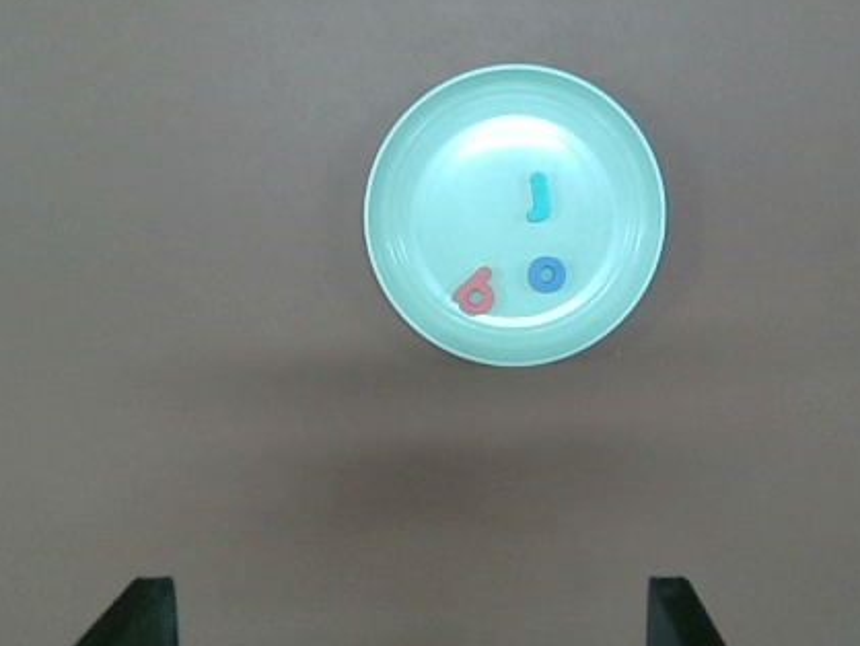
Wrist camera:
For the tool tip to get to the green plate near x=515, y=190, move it 44 mm right, 98 mm up and 387 mm forward.
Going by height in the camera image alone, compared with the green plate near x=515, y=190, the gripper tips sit lower.
